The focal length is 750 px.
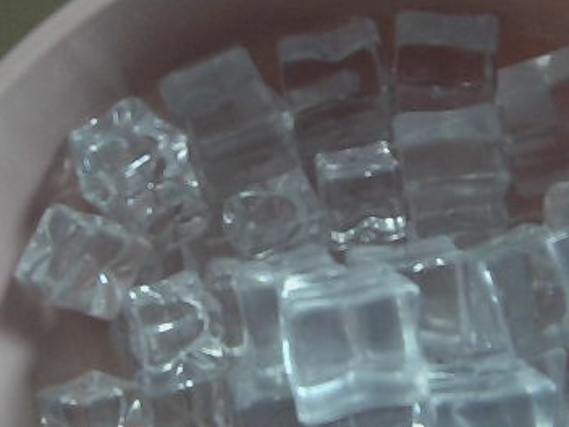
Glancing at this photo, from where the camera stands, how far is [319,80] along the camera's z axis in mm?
162

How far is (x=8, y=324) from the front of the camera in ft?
0.533

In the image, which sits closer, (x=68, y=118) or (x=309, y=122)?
(x=68, y=118)

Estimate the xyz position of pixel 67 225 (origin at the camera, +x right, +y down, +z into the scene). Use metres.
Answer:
(-0.045, 0.002, 0.158)

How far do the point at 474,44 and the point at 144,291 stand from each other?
9.0 centimetres

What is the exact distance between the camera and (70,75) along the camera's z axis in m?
0.125

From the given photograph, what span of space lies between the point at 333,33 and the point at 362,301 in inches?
2.29

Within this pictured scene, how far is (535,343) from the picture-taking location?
0.160 metres

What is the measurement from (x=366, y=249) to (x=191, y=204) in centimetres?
3.9

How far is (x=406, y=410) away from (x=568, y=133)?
68 mm

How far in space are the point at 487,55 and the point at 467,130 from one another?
0.66 inches

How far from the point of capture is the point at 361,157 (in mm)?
163

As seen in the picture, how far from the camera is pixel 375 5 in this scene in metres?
0.156

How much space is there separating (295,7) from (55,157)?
0.056 m

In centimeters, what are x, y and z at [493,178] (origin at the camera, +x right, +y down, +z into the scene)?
(4.5, -0.8, 16.1)

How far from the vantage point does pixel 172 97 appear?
0.154m

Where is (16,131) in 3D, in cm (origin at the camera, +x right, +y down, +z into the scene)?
(-4.5, -1.4, 12.7)

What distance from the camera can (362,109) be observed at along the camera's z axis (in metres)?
0.163

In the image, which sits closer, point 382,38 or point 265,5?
point 265,5

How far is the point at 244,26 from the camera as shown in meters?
0.150
